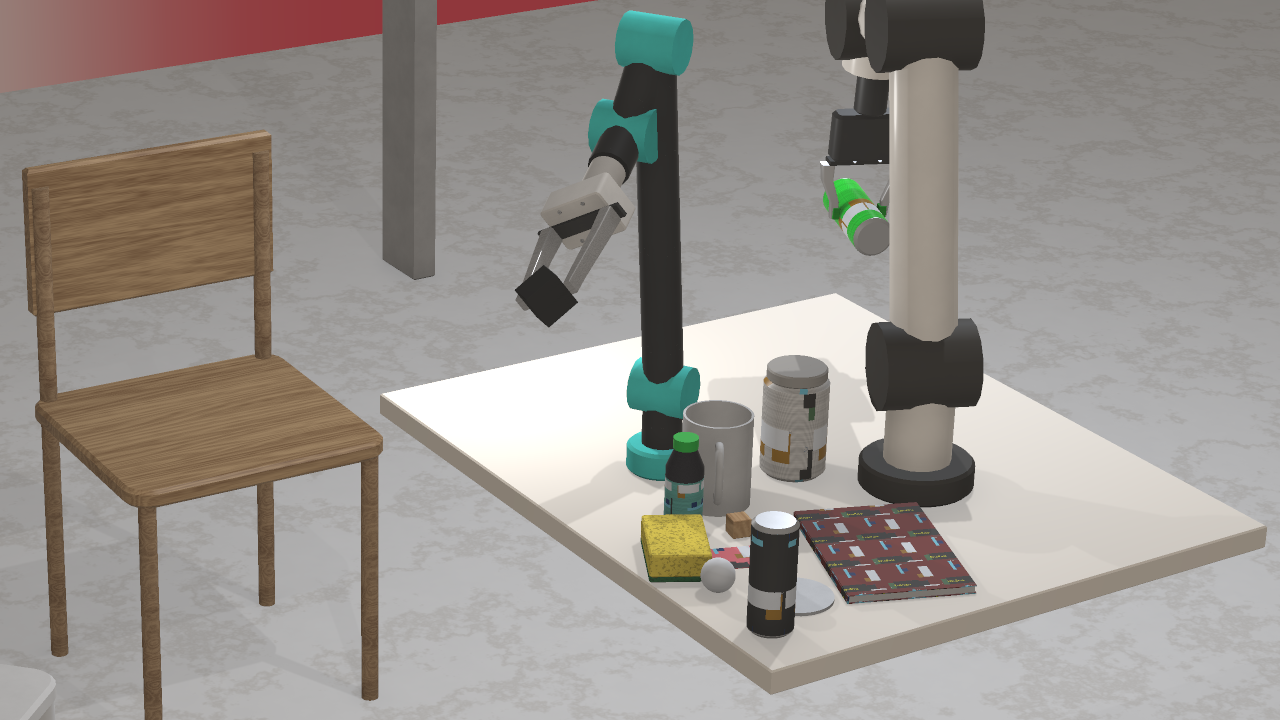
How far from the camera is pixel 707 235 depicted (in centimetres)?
724.3

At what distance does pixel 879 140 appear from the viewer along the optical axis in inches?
160.22

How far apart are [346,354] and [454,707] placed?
1.492 meters

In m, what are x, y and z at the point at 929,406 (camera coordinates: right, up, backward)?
(0.346, -0.056, -3.831)

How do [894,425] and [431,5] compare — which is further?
[431,5]

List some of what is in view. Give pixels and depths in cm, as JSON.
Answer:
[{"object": "jar", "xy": [794, 418], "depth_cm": 387.0}, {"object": "can", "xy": [860, 218], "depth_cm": 407.2}]

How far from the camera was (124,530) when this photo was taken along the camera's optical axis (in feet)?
18.882

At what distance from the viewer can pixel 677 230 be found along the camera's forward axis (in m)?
3.770

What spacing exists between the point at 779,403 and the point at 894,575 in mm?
310

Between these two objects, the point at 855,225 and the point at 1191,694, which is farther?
the point at 1191,694

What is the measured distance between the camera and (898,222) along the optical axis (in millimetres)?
3801

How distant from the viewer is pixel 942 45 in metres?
3.746

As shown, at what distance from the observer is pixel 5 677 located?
14.072 ft

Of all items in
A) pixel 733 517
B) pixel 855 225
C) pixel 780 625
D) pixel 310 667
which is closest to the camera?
pixel 780 625

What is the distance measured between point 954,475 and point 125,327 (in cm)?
313.5

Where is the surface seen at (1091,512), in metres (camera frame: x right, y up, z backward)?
(0.543, -0.183, -3.856)

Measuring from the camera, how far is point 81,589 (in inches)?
217.99

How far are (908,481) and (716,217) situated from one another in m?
3.547
